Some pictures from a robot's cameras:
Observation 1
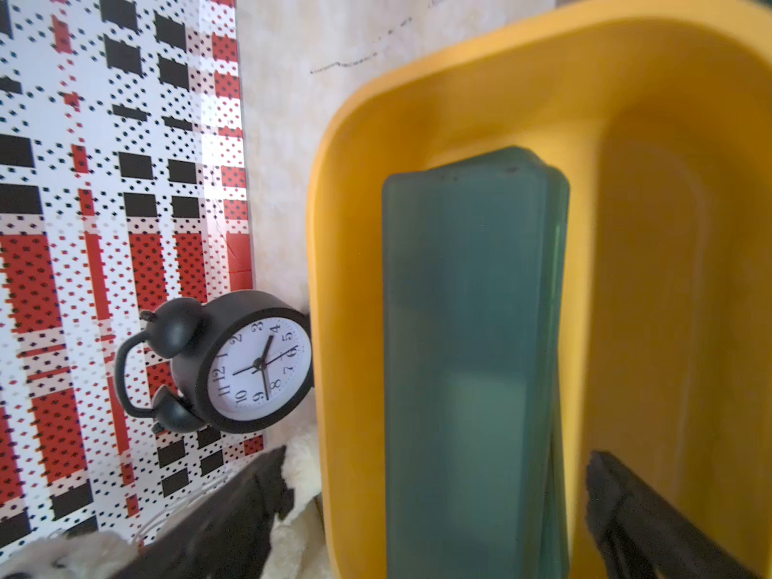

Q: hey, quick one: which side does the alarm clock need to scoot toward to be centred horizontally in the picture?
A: Right.
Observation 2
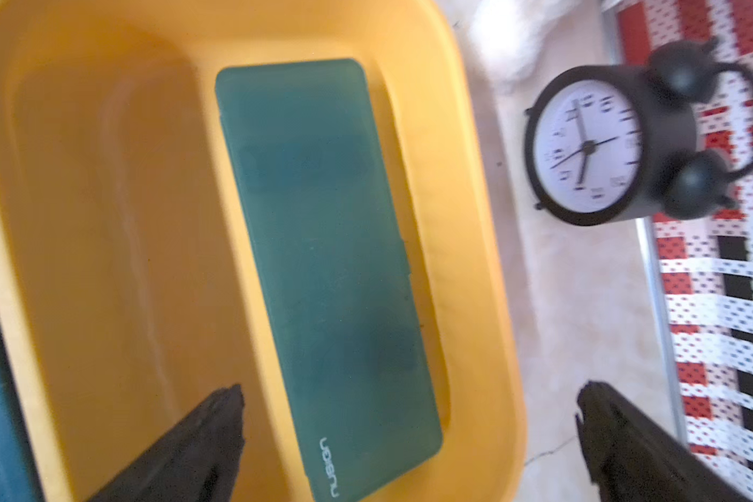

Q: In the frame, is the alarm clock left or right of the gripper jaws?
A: Right.
